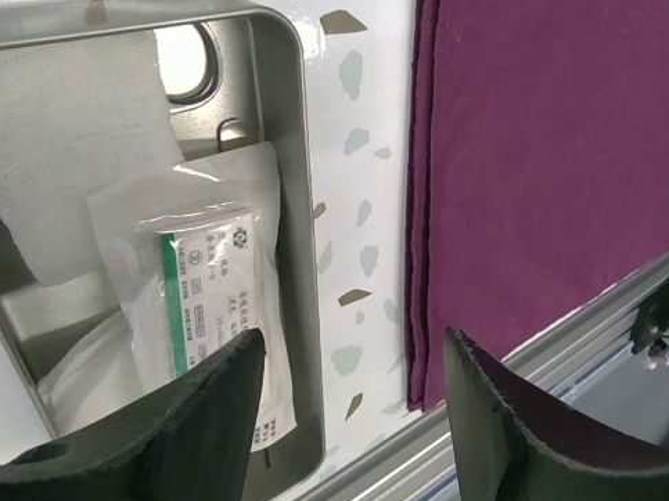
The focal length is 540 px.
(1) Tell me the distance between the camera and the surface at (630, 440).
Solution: 7.4 centimeters
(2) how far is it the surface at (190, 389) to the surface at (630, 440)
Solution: 7.5 centimeters
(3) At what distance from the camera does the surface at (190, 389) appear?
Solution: 10.3 centimeters
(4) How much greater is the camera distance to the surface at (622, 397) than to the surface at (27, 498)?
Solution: 54.1 centimeters
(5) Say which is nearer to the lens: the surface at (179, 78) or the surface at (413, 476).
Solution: The surface at (179, 78)
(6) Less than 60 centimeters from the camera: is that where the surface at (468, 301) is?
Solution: Yes
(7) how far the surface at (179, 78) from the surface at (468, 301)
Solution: 19.8 centimeters
